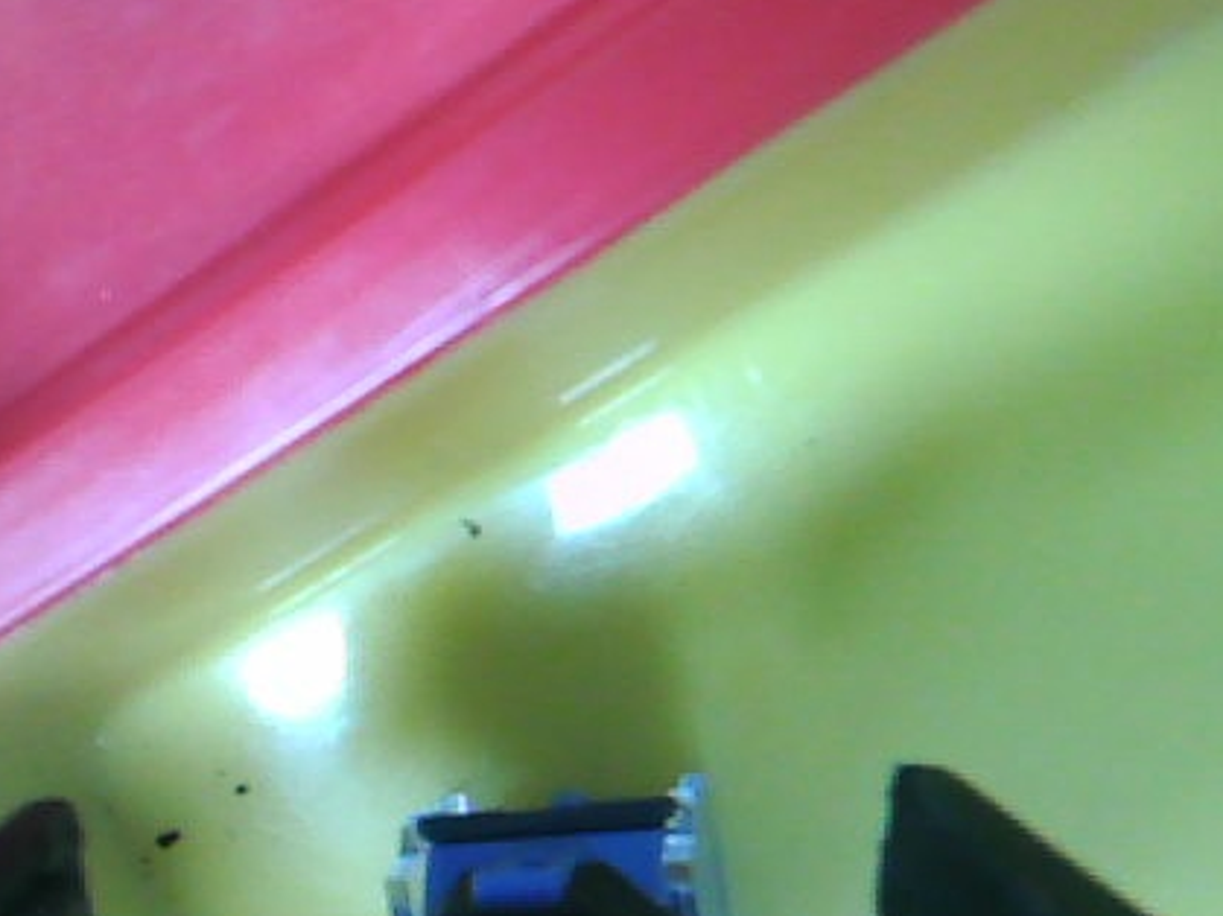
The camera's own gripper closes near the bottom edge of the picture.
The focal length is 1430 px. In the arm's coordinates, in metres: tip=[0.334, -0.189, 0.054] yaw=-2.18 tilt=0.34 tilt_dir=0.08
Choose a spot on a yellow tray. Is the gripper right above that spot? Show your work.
Yellow tray: pixel (979, 439)
Where the gripper would land: (551, 824)
Offset right in the image ≈ 0.040 m
Offset up in the image ≈ 0.034 m
Image right, in the arm's axes = (cos(yaw), sin(yaw)) = (cos(-2.18), sin(-2.18)) = (-0.572, -0.820)
Image up, in the arm's axes = (-sin(yaw), cos(yaw)) = (0.820, -0.572)
Move = offset right · image right + offset up · image up = 0.040 · (-0.572, -0.820) + 0.034 · (0.820, -0.572) = (0.005, -0.052) m
Goal = tip + move = (0.334, -0.189) + (0.005, -0.052) = (0.339, -0.241) m
Length of the move = √(0.005² + (-0.052)²) = 0.052 m
Lined up (within 0.02 m)? 0.052 ≥ 0.02, so no
